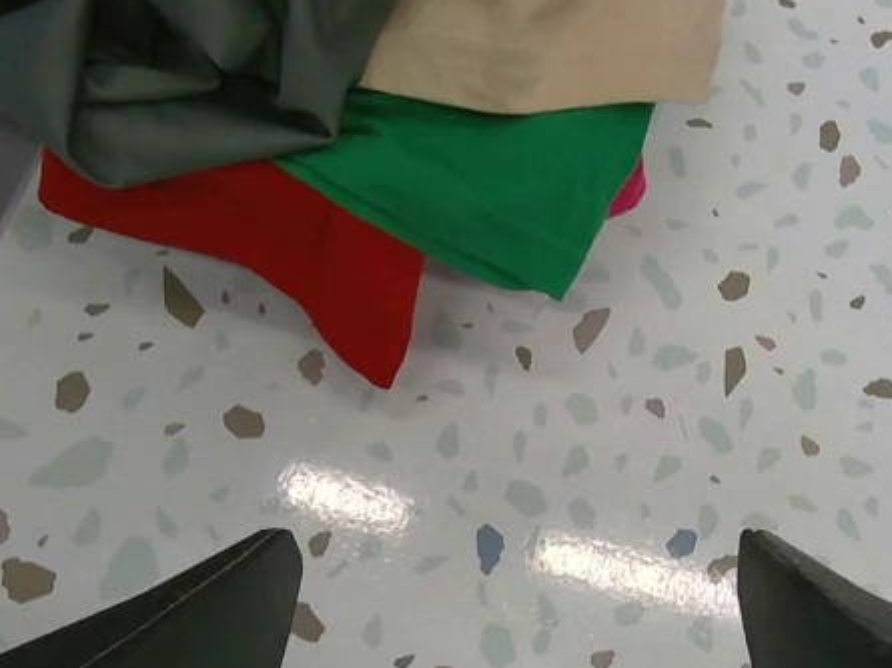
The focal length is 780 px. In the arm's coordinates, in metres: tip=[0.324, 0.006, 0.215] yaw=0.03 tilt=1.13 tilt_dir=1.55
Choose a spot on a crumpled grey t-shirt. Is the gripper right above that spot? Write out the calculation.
Crumpled grey t-shirt: pixel (165, 49)
Spot straight below the gripper: (480, 602)
Offset right in the picture ≈ -0.112 m
Offset up in the picture ≈ 0.168 m
Picture right, in the arm's axes = (cos(yaw), sin(yaw)) = (cos(0.03), sin(0.03)) = (1.000, 0.030)
Picture up, in the arm's axes = (-sin(yaw), cos(yaw)) = (-0.030, 1.000)
Move = offset right × picture right + offset up × picture up = -0.112 × (1.000, 0.030) + 0.168 × (-0.030, 1.000) = (-0.117, 0.165) m
Goal = tip + move = (0.324, 0.006) + (-0.117, 0.165) = (0.207, 0.171) m
Length of the move = √((-0.117)² + 0.165²) = 0.202 m
Lined up (within 0.02 m)? 0.202 ≥ 0.02, so no
